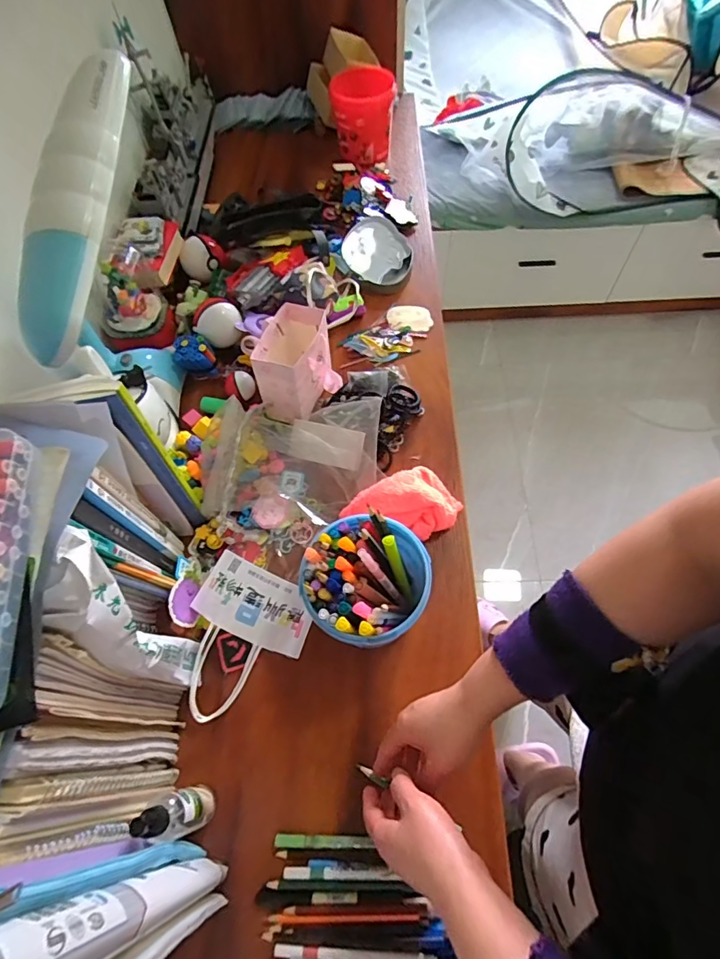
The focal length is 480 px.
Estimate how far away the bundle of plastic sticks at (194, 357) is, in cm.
74.6
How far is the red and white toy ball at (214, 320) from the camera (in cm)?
76.0
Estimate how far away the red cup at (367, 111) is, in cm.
99.9
